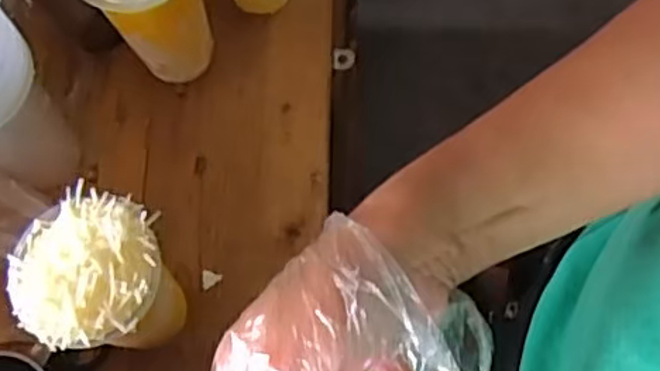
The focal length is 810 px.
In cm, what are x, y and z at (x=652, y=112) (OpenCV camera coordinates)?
(13.7, -3.1, 34.0)

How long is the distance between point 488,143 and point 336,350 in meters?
0.113

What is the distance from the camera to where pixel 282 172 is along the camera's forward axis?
66.3 cm

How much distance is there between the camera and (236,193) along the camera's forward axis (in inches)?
25.97

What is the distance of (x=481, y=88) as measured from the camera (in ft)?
4.544

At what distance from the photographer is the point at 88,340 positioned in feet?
1.527

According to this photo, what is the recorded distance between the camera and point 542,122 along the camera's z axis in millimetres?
349

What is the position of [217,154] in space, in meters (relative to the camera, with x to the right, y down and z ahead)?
(-0.093, -0.026, 0.672)

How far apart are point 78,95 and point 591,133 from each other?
47.9 cm

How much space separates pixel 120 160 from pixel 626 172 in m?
0.436

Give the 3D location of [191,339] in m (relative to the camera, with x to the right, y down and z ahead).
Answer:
(-0.107, 0.119, 0.620)

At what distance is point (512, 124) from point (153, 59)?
373 millimetres

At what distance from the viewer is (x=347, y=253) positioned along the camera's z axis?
1.016 ft

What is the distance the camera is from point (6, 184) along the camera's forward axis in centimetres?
59.4

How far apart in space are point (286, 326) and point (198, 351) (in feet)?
1.095

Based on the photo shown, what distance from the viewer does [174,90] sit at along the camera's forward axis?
695 millimetres

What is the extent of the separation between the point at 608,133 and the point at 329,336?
14.8cm

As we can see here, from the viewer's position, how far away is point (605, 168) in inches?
13.59
